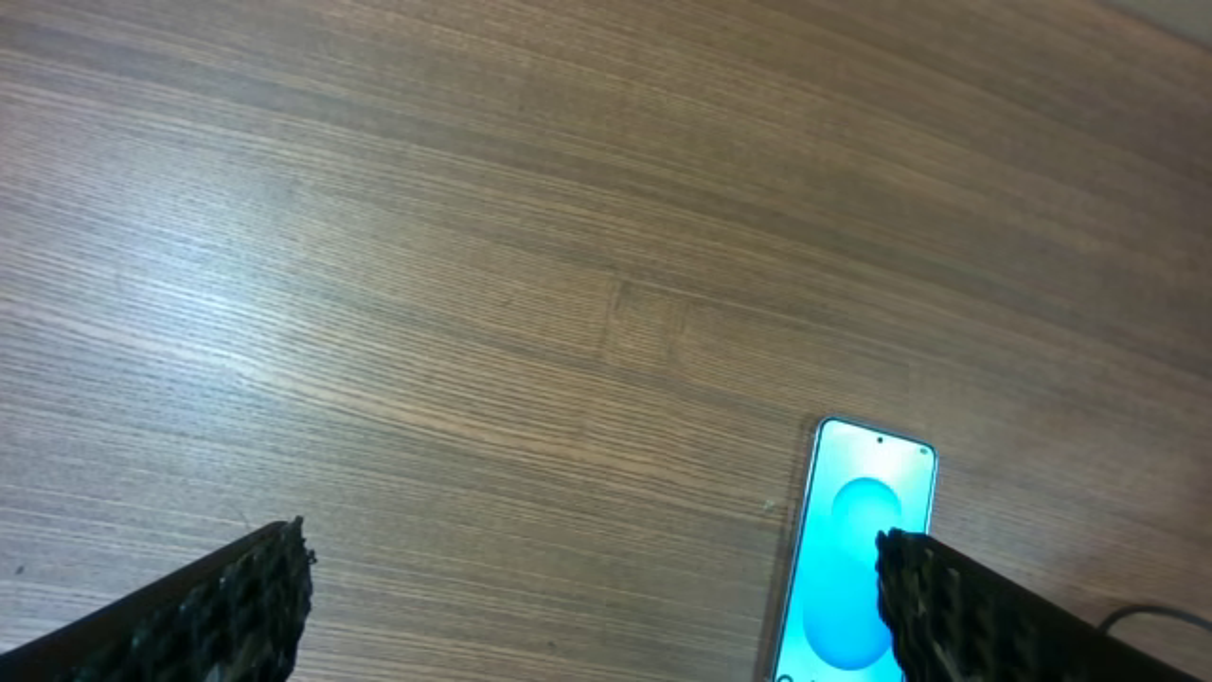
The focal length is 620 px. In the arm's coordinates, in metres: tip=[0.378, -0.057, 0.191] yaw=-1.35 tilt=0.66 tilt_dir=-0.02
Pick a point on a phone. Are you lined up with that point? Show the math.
Phone: pixel (873, 470)
Spot straight below the gripper: (525, 489)
Gap right in the image: about 0.181 m
Gap up in the image: about 0.010 m
Image right, in the arm's axes = (cos(yaw), sin(yaw)) = (cos(-1.35), sin(-1.35)) = (0.219, -0.976)
Image up, in the arm's axes = (-sin(yaw), cos(yaw)) = (0.976, 0.219)
Move = gap right * image right + gap up * image up = 0.181 * (0.219, -0.976) + 0.010 * (0.976, 0.219) = (0.049, -0.174) m
Goal = tip + move = (0.378, -0.057) + (0.049, -0.174) = (0.427, -0.231) m
Length of the move = sqrt(0.049^2 + (-0.174)^2) = 0.181 m
Lined up (within 0.02 m)? 0.181 >= 0.02, so no
